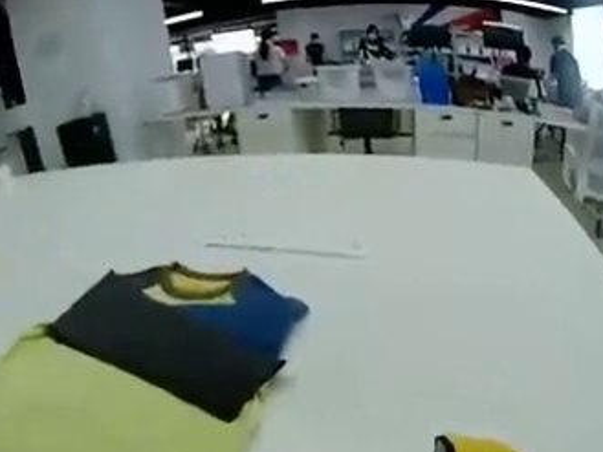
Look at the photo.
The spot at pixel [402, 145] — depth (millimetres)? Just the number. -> 3422
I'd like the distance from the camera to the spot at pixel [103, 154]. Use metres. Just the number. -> 2.726
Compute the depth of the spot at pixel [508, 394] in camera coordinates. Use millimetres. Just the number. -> 327
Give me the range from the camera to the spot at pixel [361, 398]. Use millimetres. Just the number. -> 345
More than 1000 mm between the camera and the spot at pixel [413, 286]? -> no
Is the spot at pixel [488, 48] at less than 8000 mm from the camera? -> yes
